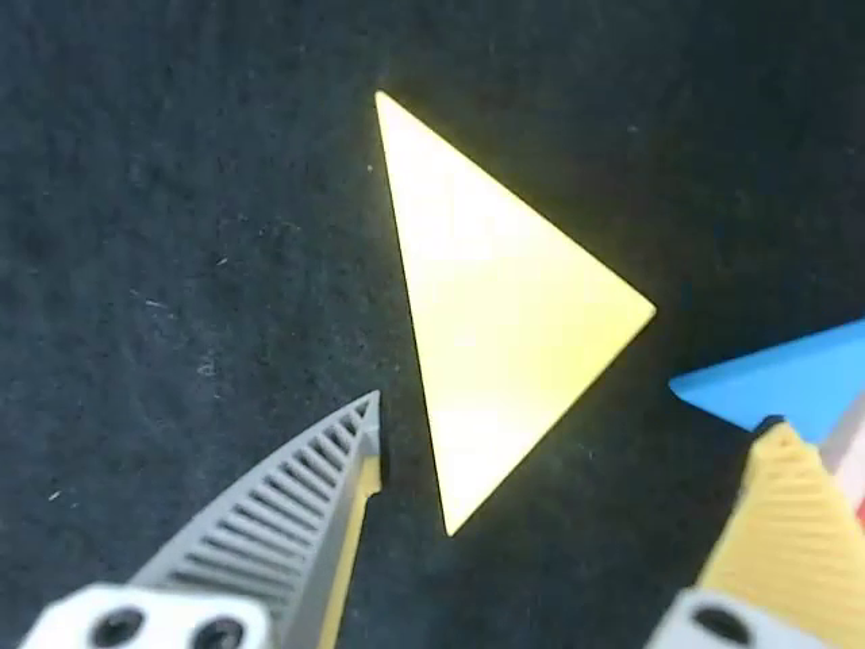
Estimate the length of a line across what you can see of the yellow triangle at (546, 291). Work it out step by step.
True size ≈ 4.3 cm
Opposite edges: (412, 313), (621, 279)
Apparent size = sqrt((621 - 412)^2 + (313 - 279)^2) = 212 px
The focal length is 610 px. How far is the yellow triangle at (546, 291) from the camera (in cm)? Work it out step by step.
Depth = focal length * true size / apparent size = 610 * 4.3 / 212 = 12.4 cm
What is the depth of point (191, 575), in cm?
8.1
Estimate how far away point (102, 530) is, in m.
0.150
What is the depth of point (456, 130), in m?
0.116
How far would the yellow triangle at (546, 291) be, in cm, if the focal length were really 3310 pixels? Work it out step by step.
Depth = focal length * true size / apparent size = 3310 * 4.3 / 212 = 67.1 cm
